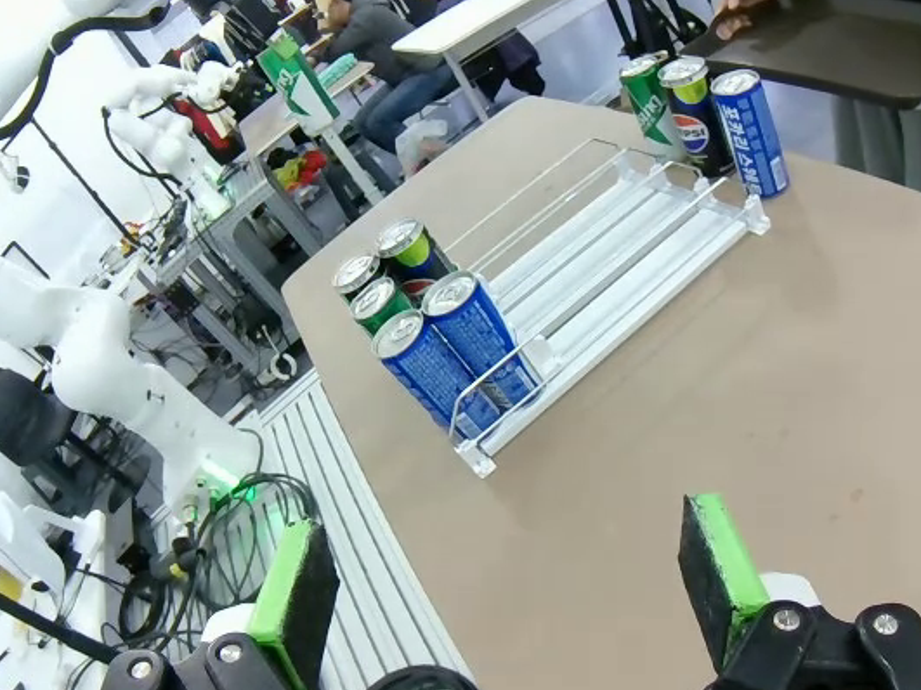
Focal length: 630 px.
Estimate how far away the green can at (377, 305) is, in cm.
56.1
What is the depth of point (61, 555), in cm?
94.8
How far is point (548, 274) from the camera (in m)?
0.70
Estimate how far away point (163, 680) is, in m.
0.08
